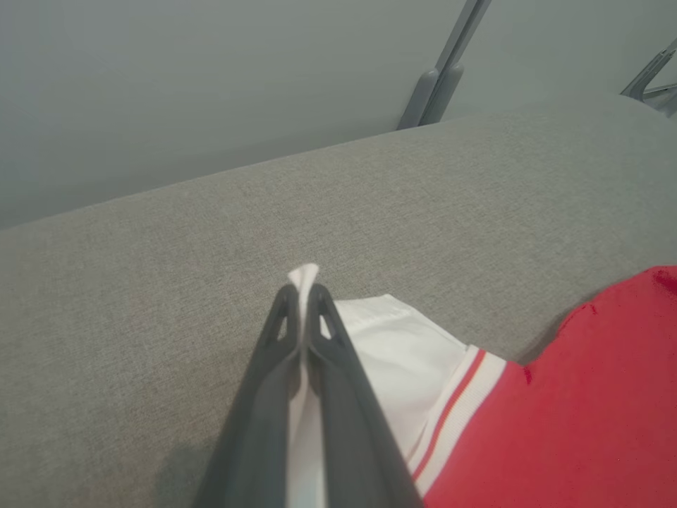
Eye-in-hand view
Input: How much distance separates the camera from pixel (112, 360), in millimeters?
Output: 142 mm
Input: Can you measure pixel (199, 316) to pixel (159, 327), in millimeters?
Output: 19 mm
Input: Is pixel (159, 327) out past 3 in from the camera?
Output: yes
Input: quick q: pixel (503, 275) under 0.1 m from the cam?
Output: no
